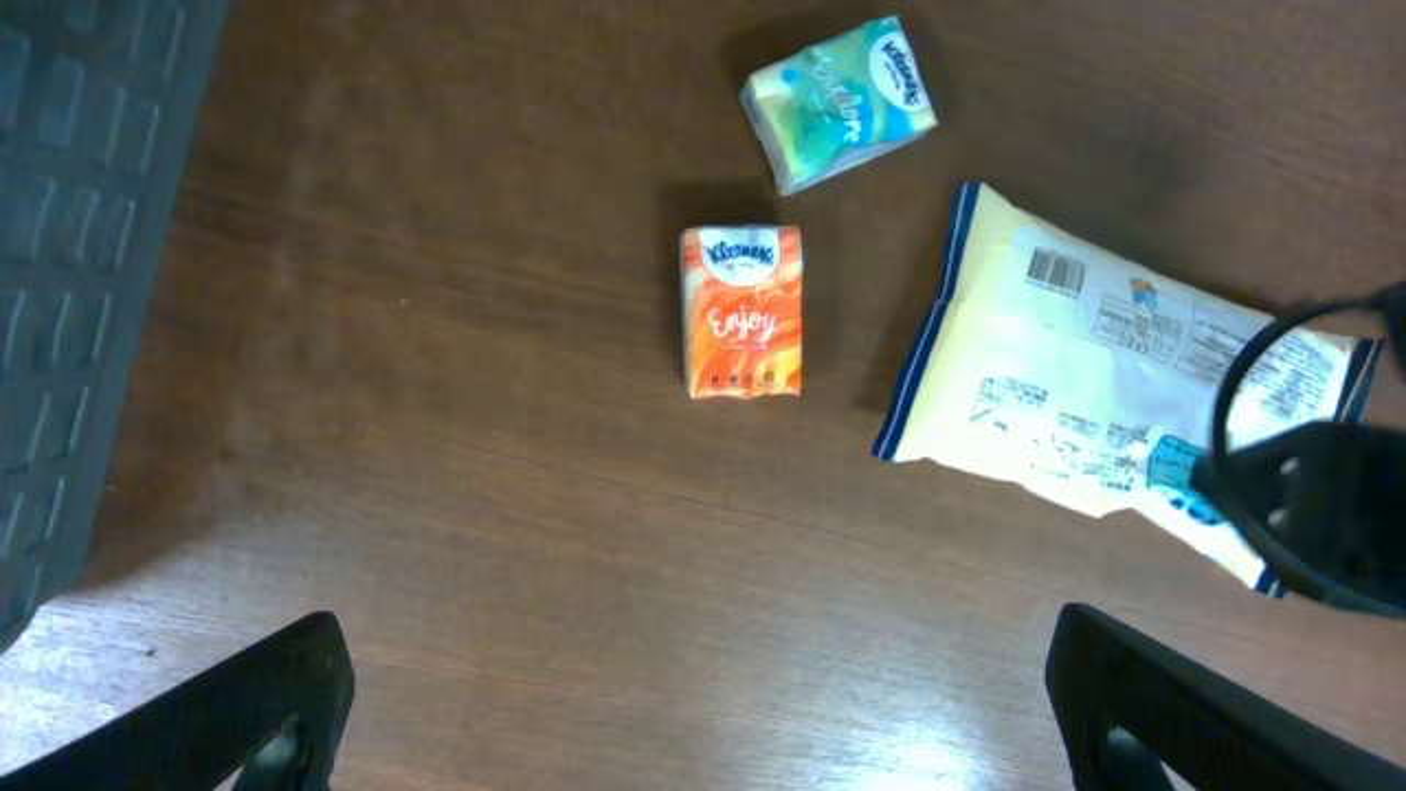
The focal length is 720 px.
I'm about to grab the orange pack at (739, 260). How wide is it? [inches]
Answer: Something like 2.0 inches.
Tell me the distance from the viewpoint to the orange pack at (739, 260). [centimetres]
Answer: I'd estimate 30.8 centimetres.
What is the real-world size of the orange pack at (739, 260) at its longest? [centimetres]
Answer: Maybe 7.3 centimetres.
